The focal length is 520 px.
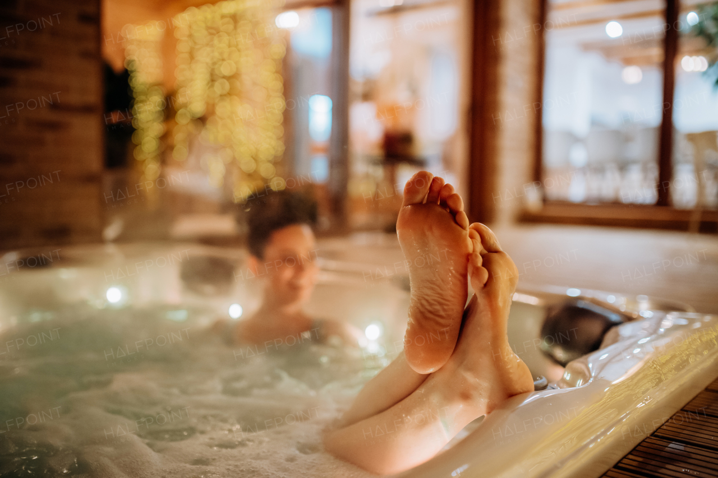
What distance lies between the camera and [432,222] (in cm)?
77

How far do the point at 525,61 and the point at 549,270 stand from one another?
11.4 ft

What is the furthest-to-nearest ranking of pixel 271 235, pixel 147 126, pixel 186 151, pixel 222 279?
pixel 186 151 > pixel 147 126 > pixel 222 279 > pixel 271 235

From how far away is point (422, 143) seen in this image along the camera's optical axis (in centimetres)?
519

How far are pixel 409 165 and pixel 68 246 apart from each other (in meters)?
3.21

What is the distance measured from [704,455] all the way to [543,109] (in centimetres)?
531

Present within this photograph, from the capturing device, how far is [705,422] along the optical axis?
855 mm

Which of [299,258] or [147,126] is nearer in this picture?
[299,258]

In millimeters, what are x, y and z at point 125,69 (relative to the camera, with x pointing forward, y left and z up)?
(2875, 1304, 946)

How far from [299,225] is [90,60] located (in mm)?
1748

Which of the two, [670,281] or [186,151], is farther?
[186,151]

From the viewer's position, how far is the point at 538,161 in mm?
5539

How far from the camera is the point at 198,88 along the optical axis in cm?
406

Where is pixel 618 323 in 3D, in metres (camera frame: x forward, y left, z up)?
(1.17, -0.59, -0.19)

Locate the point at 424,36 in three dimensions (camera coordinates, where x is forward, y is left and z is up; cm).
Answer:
(628, -80, 248)

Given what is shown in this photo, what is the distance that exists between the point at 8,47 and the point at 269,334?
6.36 ft

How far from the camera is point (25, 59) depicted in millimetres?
2449

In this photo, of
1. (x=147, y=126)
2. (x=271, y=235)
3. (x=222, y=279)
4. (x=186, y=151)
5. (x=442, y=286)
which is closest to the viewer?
(x=442, y=286)

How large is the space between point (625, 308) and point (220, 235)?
9.05 feet

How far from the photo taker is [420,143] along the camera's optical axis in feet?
16.7

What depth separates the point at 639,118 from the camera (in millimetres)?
5250

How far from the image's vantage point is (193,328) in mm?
1892

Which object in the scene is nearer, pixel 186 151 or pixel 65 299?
pixel 65 299
